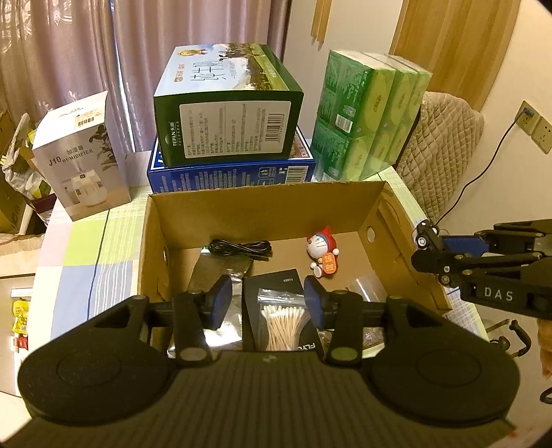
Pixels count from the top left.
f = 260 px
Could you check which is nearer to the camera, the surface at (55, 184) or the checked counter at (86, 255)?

The surface at (55, 184), I think.

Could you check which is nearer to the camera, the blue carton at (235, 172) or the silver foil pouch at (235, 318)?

The silver foil pouch, I think.

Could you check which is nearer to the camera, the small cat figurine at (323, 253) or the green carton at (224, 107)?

The green carton, I think.

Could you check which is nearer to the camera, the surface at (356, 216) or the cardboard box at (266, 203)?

The cardboard box at (266, 203), I think.

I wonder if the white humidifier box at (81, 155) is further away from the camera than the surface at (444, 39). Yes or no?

No.

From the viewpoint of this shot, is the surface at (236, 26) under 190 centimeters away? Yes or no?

Yes.

